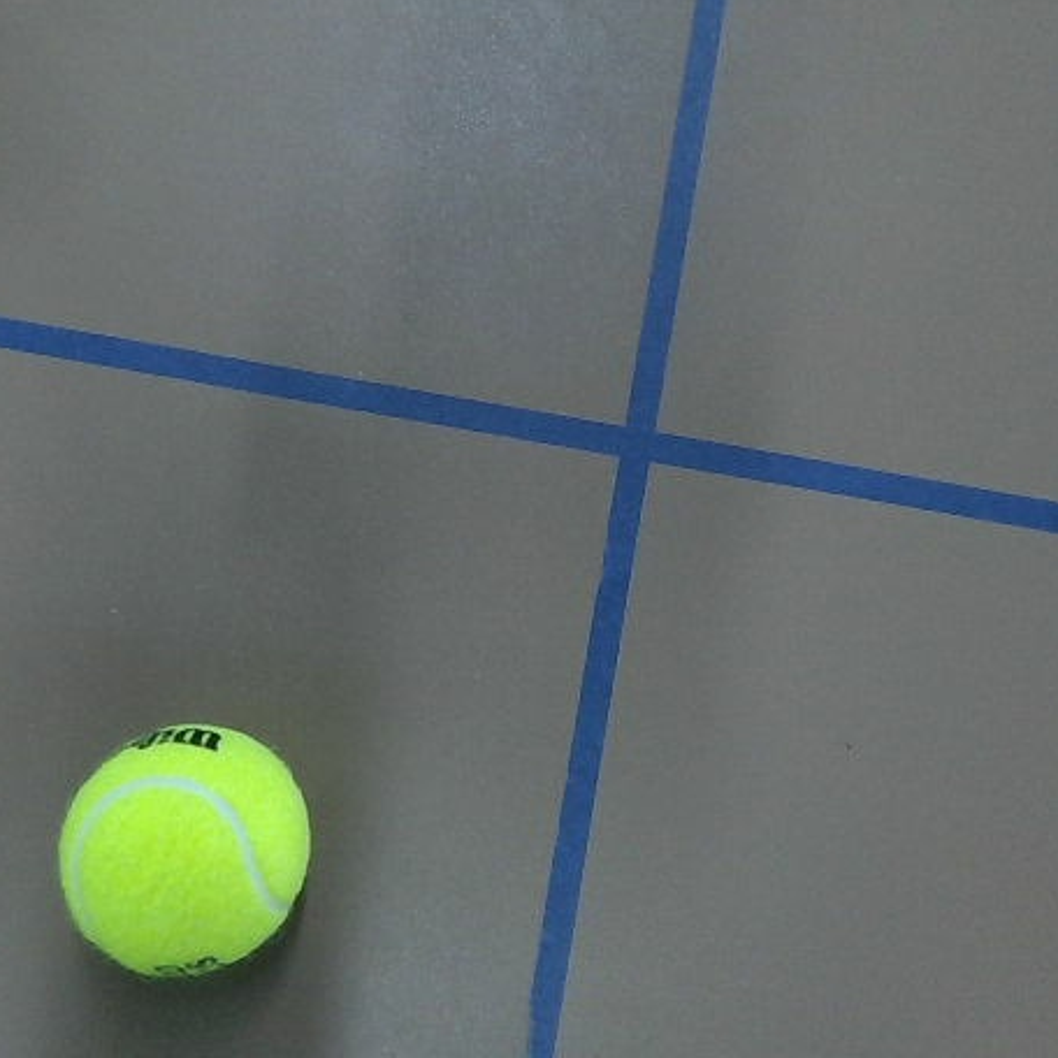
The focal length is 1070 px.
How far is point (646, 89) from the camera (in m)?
0.362
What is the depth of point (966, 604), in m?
0.348
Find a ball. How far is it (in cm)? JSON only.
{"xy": [182, 850], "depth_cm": 28.0}
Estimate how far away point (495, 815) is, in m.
0.342
